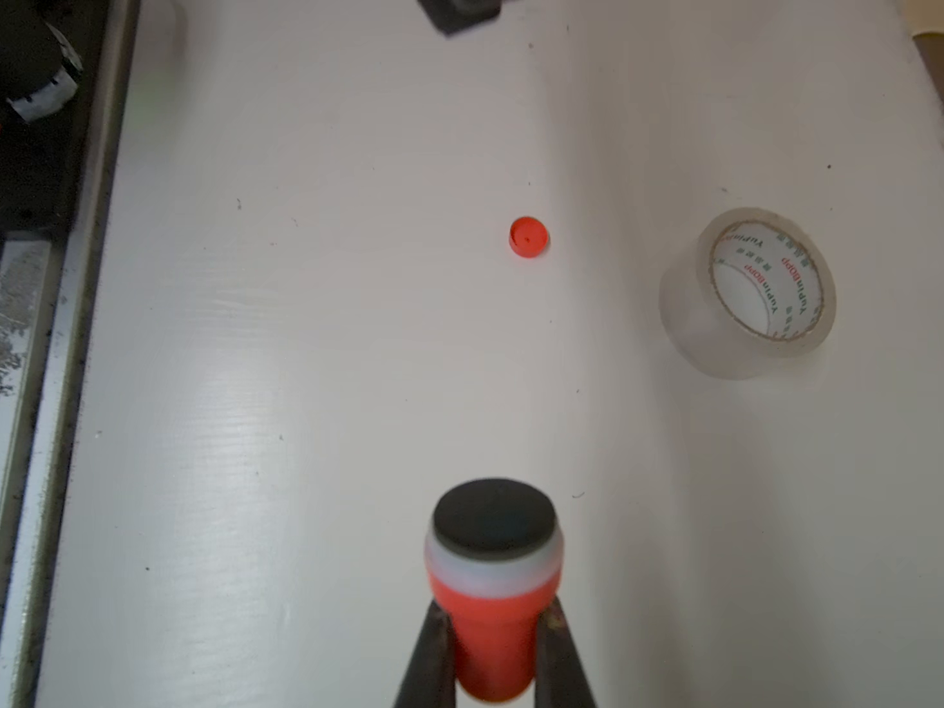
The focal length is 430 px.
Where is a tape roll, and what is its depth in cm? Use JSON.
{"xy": [748, 294], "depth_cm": 30.2}
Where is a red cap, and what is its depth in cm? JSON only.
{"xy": [529, 234], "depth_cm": 29.4}
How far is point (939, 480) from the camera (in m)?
0.30
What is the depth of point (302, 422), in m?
0.24
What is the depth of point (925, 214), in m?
0.36
